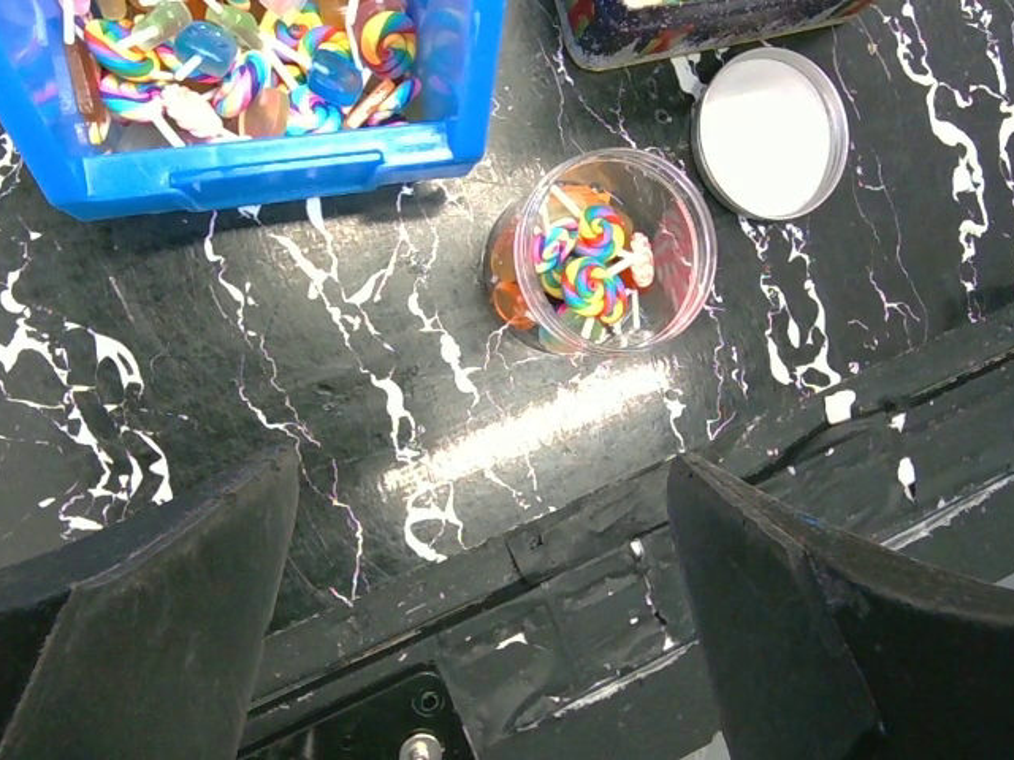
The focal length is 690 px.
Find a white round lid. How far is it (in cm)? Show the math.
Position in the image: (770, 130)
Endpoints: (770, 48), (770, 219)
Size in pixels = 219 - 48 = 171 px
Physical size: about 8.6 cm
Depth = focal length * physical size / size in pixels = 690 * 8.6 / 171 = 34.7 cm
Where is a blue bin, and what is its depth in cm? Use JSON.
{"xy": [228, 174], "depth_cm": 23.9}
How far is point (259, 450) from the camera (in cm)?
29.8
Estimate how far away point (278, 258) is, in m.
0.297
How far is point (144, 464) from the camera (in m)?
0.287
